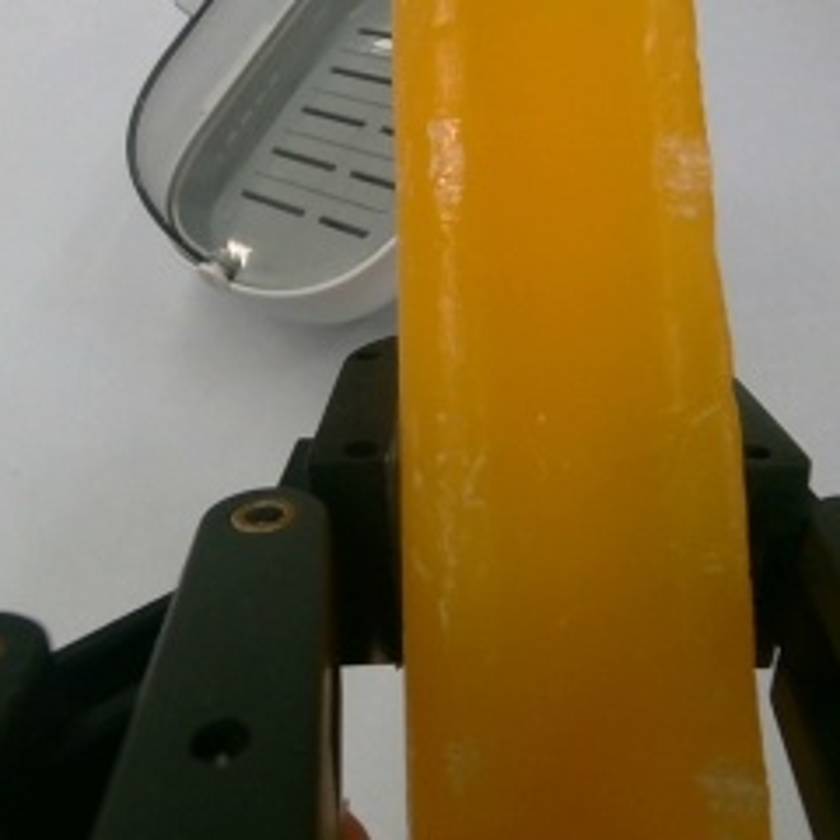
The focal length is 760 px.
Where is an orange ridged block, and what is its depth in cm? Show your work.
Pixel: (575, 554)
Opposite edges: (401, 424), (733, 414)
Apparent size = √((733 - 401)² + (424 - 414)²) = 332 px
Physical size ≈ 3.3 cm
Depth = focal length × physical size / apparent size = 760 × 3.3 / 332 = 7.6 cm
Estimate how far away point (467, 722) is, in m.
0.070
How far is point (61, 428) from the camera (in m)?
0.239
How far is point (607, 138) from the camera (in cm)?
8.0
